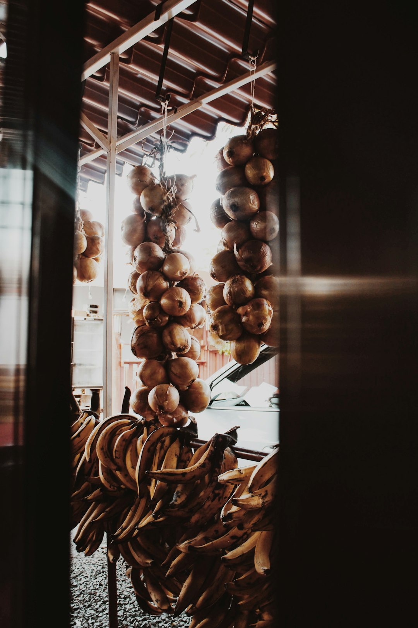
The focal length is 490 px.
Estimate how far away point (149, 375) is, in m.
2.408
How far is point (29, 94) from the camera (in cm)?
159.5
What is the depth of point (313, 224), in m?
1.249
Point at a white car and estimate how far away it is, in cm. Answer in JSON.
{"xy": [245, 402], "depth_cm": 397.5}
